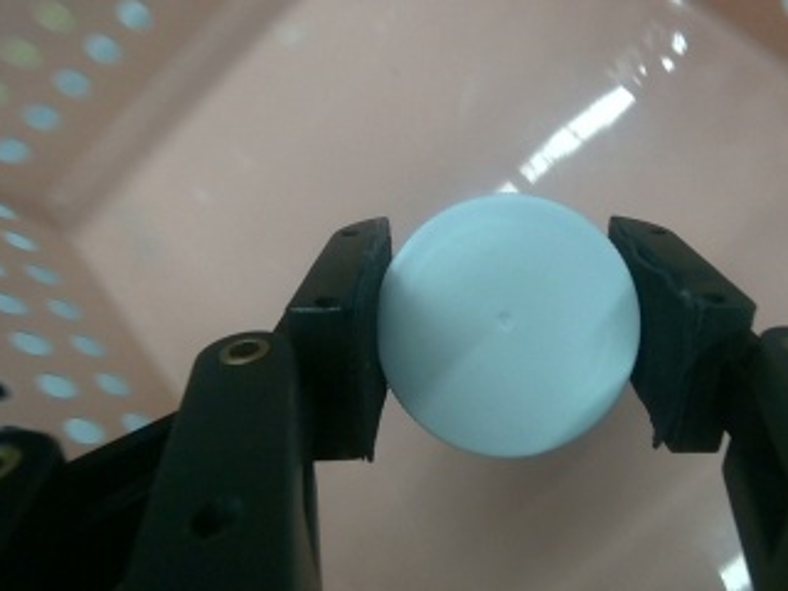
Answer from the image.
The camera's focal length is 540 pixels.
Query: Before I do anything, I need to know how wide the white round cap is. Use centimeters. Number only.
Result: 3.8
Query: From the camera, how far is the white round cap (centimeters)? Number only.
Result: 7.5
